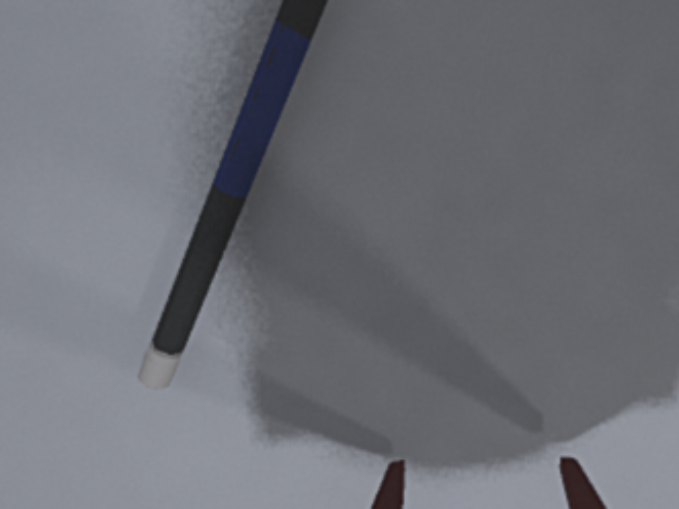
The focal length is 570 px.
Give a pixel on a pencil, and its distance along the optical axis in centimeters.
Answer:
(245, 148), 12.8 centimeters

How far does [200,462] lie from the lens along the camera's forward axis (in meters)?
0.17

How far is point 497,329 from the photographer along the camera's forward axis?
14.5cm

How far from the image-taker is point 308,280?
0.14 meters

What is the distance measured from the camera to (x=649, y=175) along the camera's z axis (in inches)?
5.08

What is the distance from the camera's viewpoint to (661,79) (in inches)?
4.81

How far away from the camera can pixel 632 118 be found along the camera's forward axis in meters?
0.12
